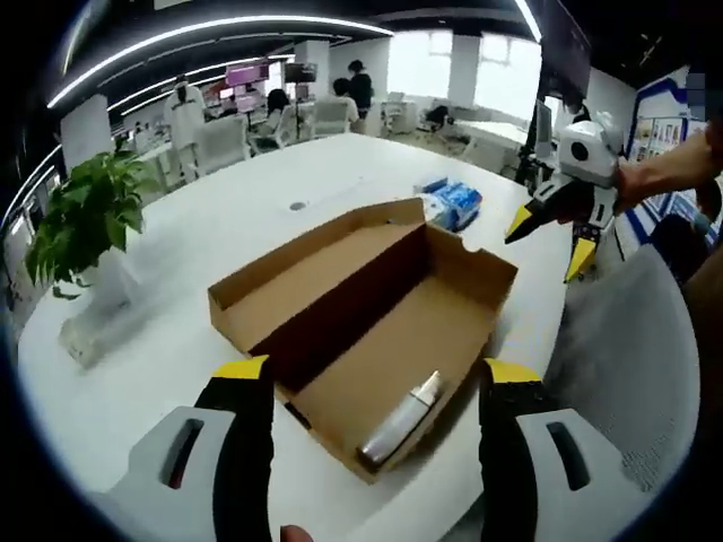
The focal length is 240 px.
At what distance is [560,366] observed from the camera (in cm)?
25.5

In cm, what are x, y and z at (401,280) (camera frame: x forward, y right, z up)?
(35.7, 4.4, -1.9)

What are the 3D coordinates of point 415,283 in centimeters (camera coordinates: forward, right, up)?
(37.1, 6.8, -2.6)

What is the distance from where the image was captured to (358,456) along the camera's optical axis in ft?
0.607

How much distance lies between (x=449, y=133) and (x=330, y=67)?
3.642m

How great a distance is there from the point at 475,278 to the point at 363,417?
9.51 inches

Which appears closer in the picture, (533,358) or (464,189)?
(533,358)

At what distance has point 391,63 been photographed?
419.2cm

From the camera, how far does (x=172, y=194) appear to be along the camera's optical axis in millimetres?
670

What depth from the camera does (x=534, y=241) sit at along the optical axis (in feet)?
1.590

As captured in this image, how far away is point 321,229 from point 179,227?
448mm

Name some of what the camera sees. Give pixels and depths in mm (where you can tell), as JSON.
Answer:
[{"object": "open brown cardboard shoe box", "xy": [340, 308], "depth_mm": 273}, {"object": "potted green plant", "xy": [81, 220]}, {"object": "blue soft pack", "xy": [449, 204], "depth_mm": 456}, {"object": "grey mesh chair", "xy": [627, 339]}, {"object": "small white tube", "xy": [401, 419], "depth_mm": 202}]

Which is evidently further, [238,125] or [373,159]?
[238,125]

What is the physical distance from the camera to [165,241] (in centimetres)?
45.1

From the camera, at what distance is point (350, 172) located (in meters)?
0.722

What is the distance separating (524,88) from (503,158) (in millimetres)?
2380

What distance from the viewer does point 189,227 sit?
0.491 meters

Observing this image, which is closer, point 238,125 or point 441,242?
point 441,242
